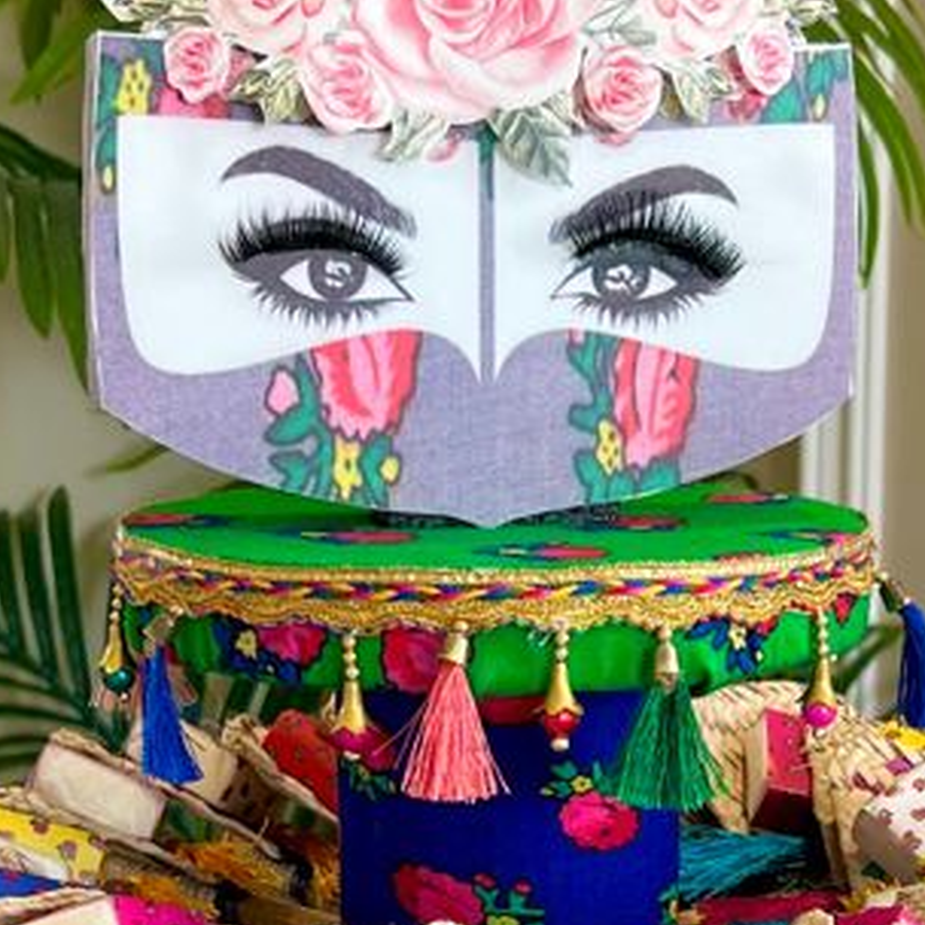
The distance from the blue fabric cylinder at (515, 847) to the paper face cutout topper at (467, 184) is two hundred three millimetres.
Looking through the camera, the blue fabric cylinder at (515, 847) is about one thousand two hundred four millimetres away.
